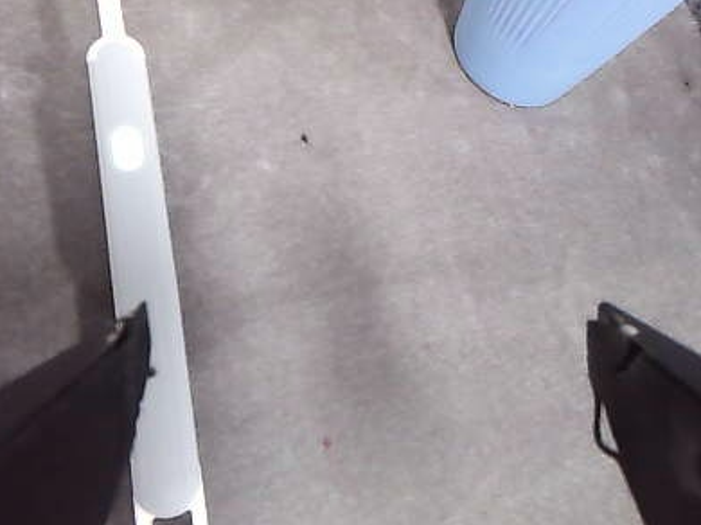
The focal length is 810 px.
**Sideways, where's the cup brush at x=126, y=189 compared to the fingertips? Use millimeters.**
With respect to the gripper tips, the lateral displacement of the cup brush at x=126, y=189 is 76 mm left.

**In the approach direction, what's the distance between the fingertips and the cup brush at x=126, y=189? Use millimeters.**
The forward distance from the fingertips along the gripper's pointing direction to the cup brush at x=126, y=189 is 122 mm.

